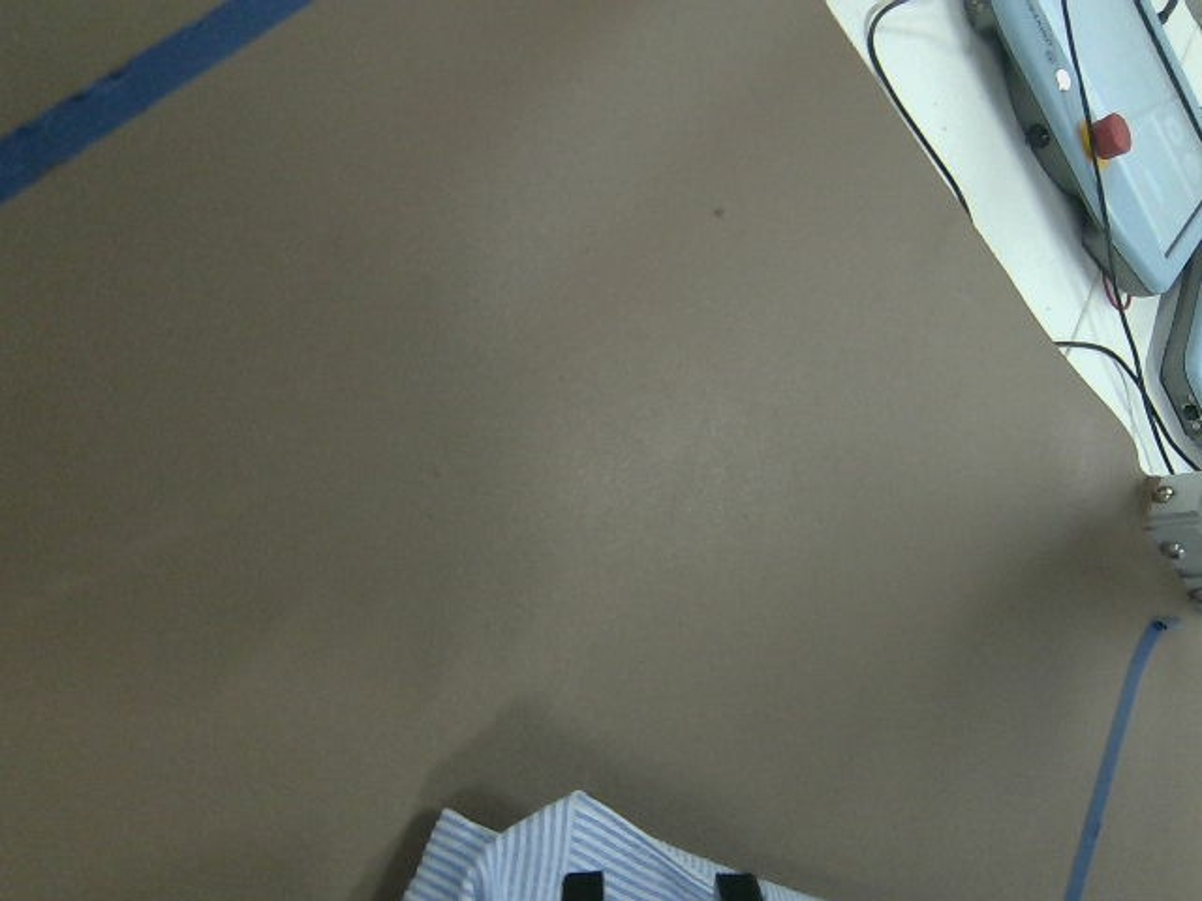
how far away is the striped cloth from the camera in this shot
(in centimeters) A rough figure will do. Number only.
20
